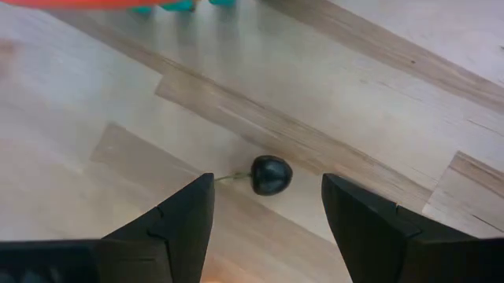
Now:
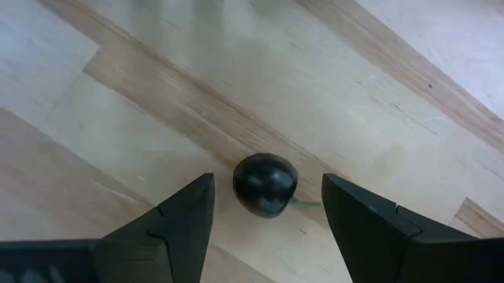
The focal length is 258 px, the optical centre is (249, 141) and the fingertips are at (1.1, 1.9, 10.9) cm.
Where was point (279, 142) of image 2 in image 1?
[290, 124]
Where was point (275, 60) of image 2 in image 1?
[281, 64]
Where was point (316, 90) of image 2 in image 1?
[317, 83]
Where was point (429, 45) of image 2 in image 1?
[408, 28]
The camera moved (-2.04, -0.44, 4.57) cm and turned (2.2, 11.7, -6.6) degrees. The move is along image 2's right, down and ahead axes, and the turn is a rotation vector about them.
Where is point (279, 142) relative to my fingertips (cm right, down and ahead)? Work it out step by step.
Match in image 1: (290, 124)
Lens distortion: small
With the camera's turn undone = (290, 124) rotated by (-2.2, -11.7, 6.6) degrees = (238, 136)
Disparity in x = 238 - 279 = -41 px
Pixels from centre = 238 - 249 = -11 px
Depth = (focal length × move right - pixels from centre × move ahead) / disparity = (258 × (-2.04) - (-11) × 4.57) / (-41) = (-526.32 - (-50.27)) / (-41) = -476.05 / (-41) = 11.6 cm
Right of the camera = (x - centre x) × depth / focal length = (279 - 249) × 11.6 / 258 = 1.3 cm
Down from the camera = (y - centre y) × depth / focal length = (142 - 141) × 11.6 / 258 = 0.0 cm
Offset = (right, down, depth) - fingertips = (1.3, 0.0, 11.6) - (1.1, 1.9, 10.9) = (0.2, -1.9, 0.7) cm
Between the fingers? maybe
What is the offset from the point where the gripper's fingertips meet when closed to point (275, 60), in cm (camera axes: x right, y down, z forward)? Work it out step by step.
Match in image 1: (281, 64)
Lens distortion: small
With the camera's turn undone = (281, 64) rotated by (-2.2, -11.7, 6.6) degrees = (236, 76)
Disparity in x = 236 - 275 = -39 px
Pixels from centre = 236 - 249 = -13 px
Depth = (focal length × move right - pixels from centre × move ahead) / disparity = (258 × (-2.04) - (-13) × 4.57) / (-39) = (-526.32 - (-59.41)) / (-39) = -466.91 / (-39) = 12.0 cm
Right of the camera = (x - centre x) × depth / focal length = (275 - 249) × 12.0 / 258 = 1.2 cm
Down from the camera = (y - centre y) × depth / focal length = (60 - 141) × 12.0 / 258 = -3.8 cm
Offset = (right, down, depth) - fingertips = (1.2, -3.8, 12.0) - (1.1, 1.9, 10.9) = (0.1, -5.7, 1.1) cm
Between the fingers? no
